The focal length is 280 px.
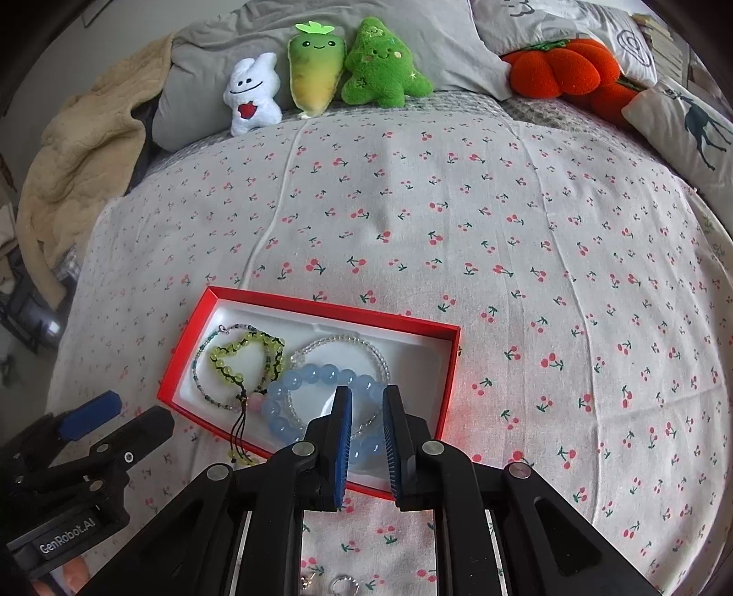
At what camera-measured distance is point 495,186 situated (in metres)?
0.26

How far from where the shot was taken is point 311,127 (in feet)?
1.06

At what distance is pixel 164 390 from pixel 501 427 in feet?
0.76

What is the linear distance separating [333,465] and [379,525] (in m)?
0.11

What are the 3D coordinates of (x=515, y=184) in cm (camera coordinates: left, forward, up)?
(-16.2, 25.4, 15.1)

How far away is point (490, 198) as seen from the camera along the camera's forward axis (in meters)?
0.26

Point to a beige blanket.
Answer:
(77, 165)

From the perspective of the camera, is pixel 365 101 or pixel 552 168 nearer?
pixel 552 168

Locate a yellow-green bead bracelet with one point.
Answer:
(247, 350)

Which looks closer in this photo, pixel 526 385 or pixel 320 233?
pixel 526 385

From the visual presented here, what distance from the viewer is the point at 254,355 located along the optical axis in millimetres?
172

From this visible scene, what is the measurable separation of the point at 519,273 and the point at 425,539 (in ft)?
0.70

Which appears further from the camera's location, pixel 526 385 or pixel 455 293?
pixel 455 293

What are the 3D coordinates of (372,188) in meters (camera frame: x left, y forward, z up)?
(-0.005, 0.270, 0.139)

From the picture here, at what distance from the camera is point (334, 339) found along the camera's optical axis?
0.562ft

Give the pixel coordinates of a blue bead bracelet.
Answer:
(316, 374)

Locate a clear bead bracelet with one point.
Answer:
(339,342)

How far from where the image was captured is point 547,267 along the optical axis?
0.21 m

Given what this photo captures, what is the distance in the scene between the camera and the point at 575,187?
0.24 meters

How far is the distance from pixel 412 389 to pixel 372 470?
49 millimetres

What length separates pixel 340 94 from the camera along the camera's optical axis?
0.41 meters
